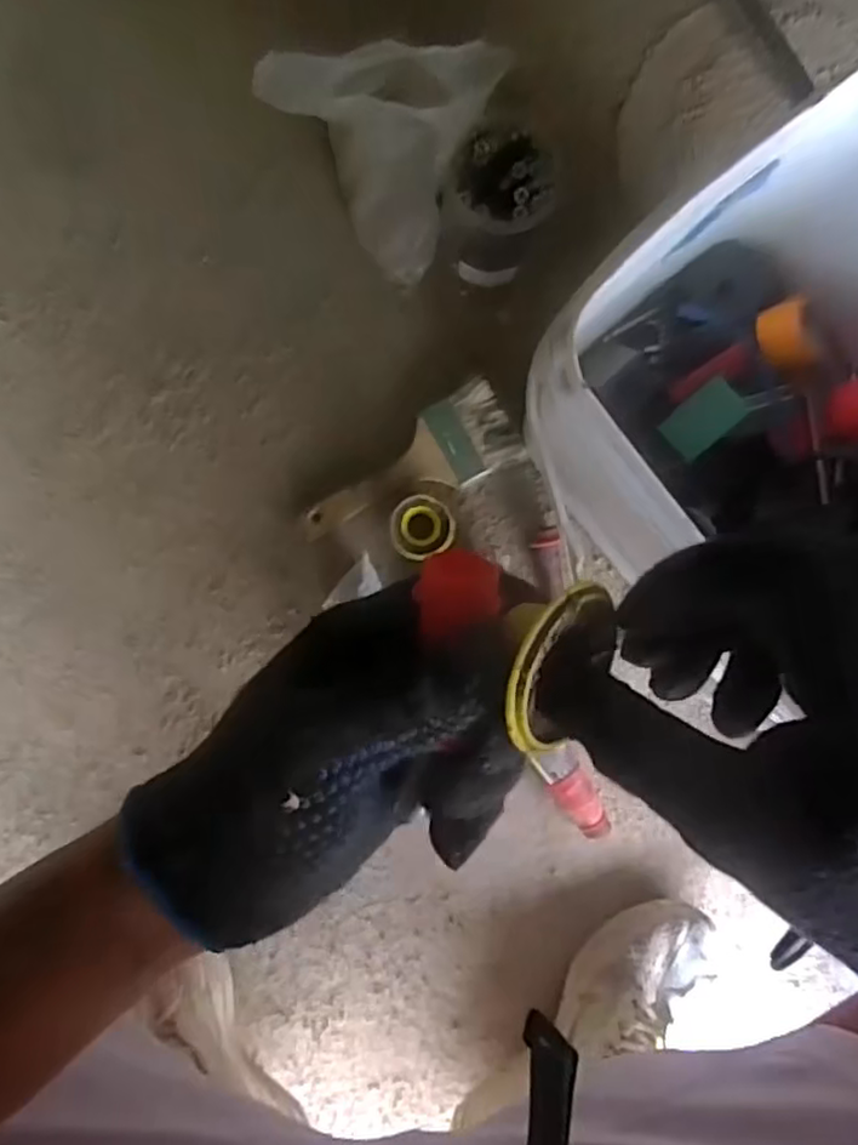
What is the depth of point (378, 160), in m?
0.490
